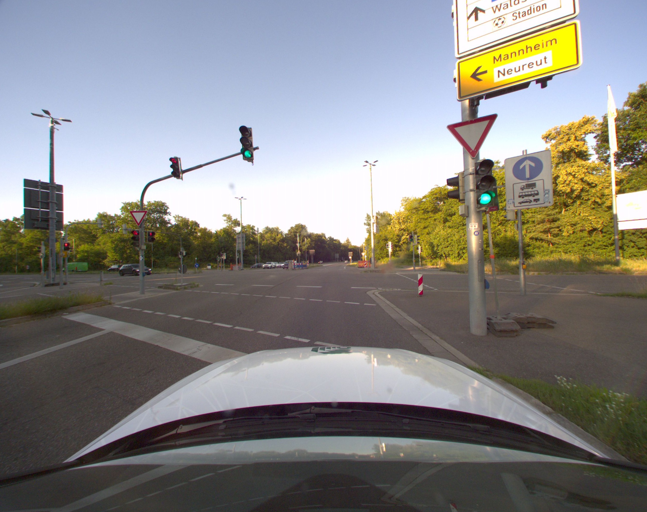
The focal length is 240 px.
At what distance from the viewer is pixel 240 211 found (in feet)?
160

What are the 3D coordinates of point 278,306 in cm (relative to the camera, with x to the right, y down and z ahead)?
(-157, 162, 768)

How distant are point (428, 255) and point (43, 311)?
46.2m

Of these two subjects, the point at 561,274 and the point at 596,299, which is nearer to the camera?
the point at 596,299

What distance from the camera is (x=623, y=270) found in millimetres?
13132

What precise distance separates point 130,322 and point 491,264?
65.0ft

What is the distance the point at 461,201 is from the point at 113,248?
3226 inches

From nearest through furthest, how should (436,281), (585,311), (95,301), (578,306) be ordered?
1. (585,311)
2. (578,306)
3. (95,301)
4. (436,281)

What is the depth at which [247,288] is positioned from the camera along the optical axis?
42.0 feet

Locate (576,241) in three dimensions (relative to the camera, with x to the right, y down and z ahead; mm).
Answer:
(32484, -1643, 31589)

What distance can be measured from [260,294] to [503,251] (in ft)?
121

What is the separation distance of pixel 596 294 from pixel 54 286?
1295 inches

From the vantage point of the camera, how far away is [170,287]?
13487mm

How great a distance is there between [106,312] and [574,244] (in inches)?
1782

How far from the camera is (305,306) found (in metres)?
7.61

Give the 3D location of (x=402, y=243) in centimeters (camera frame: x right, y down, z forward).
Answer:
(1858, -277, 6074)

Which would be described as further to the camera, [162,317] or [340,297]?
[340,297]

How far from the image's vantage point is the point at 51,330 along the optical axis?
5.54m

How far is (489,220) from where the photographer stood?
15.4 ft

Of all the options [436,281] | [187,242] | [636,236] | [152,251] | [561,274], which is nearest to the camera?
[436,281]

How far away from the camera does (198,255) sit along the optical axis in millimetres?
63339

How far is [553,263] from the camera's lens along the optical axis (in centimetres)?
1546

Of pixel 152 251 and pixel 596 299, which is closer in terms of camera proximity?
pixel 596 299
